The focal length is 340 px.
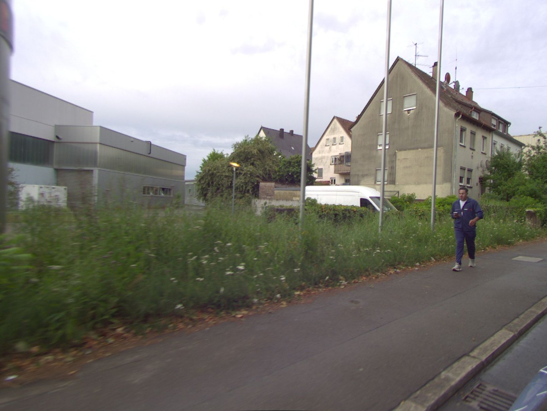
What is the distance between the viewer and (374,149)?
28730 millimetres

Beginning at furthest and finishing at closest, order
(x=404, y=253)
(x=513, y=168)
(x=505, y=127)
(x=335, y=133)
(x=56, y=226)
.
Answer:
(x=335, y=133)
(x=505, y=127)
(x=513, y=168)
(x=404, y=253)
(x=56, y=226)

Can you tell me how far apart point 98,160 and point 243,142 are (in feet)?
53.8

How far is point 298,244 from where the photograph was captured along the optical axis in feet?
19.3

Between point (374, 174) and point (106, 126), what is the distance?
30428mm

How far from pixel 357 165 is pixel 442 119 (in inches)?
311

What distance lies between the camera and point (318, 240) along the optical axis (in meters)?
6.22

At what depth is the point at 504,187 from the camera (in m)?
21.9

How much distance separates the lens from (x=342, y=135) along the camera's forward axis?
4474 cm

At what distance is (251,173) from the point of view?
3339 centimetres

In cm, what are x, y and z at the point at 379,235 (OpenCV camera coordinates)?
(253, 69, 810)

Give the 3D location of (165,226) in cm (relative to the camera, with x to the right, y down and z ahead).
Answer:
(-172, 32, 543)

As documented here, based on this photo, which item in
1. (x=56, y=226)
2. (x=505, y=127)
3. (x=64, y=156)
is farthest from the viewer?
(x=64, y=156)

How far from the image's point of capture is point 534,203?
61.1 ft

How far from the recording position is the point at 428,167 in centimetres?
2501

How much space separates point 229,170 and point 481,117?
919 inches

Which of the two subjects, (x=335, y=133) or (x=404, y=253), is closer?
(x=404, y=253)

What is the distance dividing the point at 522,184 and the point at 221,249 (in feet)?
73.8

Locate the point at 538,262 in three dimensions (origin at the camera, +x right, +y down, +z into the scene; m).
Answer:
(6.13, 1.27, 7.79)

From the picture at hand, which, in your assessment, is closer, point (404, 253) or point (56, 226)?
point (56, 226)

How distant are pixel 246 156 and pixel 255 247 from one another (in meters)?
29.5

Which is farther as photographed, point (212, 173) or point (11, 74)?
point (212, 173)

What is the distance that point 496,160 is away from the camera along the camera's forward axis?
24.2m
